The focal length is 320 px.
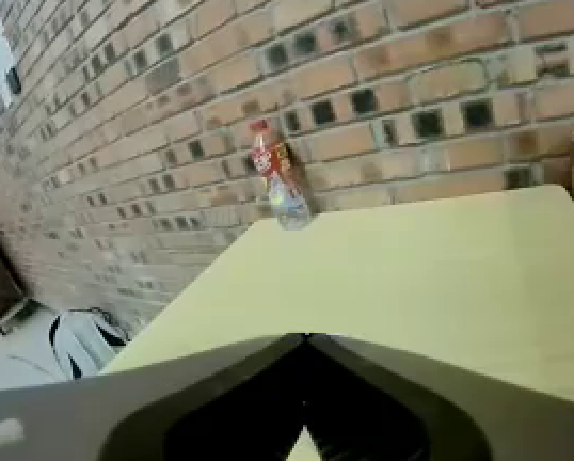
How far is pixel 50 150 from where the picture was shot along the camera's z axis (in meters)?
1.069

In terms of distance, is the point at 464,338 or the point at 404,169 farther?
the point at 404,169

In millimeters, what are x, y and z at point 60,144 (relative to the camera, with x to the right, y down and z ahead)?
(-813, -285, 1003)

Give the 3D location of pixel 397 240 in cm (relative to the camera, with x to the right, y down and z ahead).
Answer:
(16.2, 1.6, 45.6)

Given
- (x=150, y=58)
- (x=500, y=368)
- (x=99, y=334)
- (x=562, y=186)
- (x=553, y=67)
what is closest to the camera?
(x=500, y=368)

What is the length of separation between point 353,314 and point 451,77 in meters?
0.359

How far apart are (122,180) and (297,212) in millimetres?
613

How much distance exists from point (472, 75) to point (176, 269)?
96.3cm

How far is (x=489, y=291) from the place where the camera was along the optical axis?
30.2cm

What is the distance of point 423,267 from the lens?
1.251 ft

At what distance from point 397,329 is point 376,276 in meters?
0.098

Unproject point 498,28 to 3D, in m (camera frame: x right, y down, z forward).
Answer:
(0.287, -0.270, 0.330)

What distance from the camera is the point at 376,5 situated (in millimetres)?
386

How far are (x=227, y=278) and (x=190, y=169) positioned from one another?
32.8 centimetres

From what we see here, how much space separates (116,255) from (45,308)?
7.191 feet

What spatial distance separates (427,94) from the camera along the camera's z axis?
1.402ft

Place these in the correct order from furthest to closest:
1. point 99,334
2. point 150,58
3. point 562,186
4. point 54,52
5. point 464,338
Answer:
point 99,334 → point 54,52 → point 150,58 → point 562,186 → point 464,338

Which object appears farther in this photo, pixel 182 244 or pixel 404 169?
pixel 182 244

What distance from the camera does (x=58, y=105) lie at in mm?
894

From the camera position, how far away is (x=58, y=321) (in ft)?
4.673

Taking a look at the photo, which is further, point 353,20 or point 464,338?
point 353,20

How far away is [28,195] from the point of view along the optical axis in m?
1.433

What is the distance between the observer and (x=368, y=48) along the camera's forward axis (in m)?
0.428
